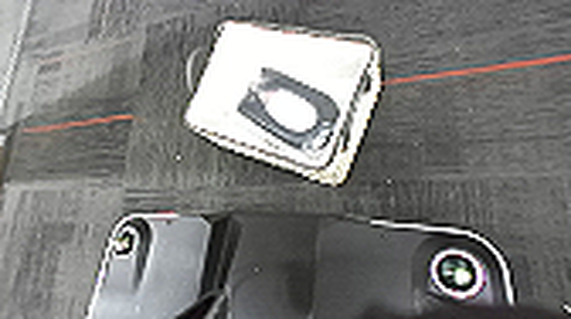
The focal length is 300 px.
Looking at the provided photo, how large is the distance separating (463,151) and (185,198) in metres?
0.72

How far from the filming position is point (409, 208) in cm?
64.5

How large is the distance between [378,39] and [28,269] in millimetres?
1350

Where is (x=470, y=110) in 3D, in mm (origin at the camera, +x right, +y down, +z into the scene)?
(422, -113, 645)

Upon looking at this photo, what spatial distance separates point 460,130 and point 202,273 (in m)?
0.60

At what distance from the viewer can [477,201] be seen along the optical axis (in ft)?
1.97

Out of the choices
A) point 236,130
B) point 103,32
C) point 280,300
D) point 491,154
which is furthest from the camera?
point 103,32

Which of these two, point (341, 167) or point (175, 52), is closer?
point (341, 167)

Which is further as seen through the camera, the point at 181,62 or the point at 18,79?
the point at 18,79

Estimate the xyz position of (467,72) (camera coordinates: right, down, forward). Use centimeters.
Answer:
(42.8, -20.0, 66.5)

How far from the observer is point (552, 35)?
61.9 cm

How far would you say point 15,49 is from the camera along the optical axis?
4.670ft

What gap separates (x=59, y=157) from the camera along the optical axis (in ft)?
3.64

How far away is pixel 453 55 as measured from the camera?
68.4 centimetres

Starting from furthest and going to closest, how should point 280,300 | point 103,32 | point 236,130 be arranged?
point 103,32 > point 236,130 > point 280,300

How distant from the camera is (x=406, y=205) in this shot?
2.129 feet

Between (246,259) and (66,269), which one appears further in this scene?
(66,269)

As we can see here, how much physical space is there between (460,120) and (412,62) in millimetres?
180

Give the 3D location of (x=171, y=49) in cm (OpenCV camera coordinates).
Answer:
(-36.7, -39.2, 103.0)

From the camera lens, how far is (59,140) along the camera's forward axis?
1.14 m

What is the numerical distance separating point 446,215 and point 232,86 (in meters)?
0.60

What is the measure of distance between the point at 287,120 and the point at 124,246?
1.444 ft

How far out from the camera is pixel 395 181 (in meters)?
0.67
